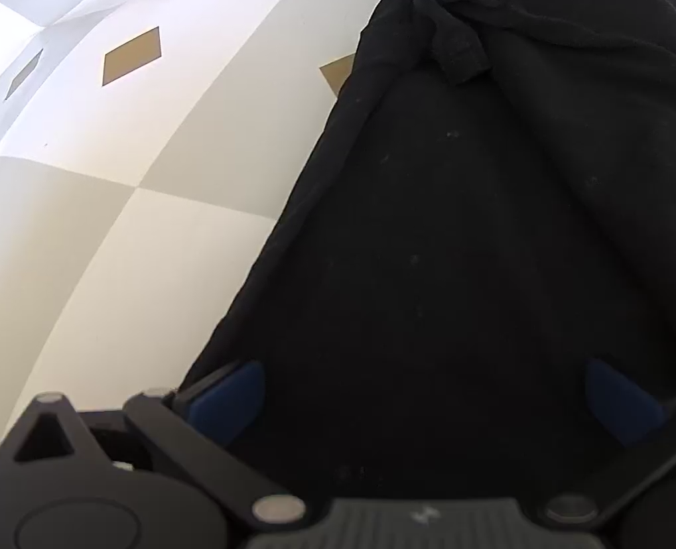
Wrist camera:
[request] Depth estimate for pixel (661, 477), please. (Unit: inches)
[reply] approximately 2.4 inches
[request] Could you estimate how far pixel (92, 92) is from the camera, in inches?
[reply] approximately 11.0 inches
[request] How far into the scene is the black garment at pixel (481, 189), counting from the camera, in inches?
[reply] approximately 7.1 inches
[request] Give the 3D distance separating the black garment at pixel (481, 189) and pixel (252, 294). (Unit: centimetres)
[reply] approximately 9.4 centimetres
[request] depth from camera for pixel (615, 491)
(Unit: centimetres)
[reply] approximately 5.9 centimetres
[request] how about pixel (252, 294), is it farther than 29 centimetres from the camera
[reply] no
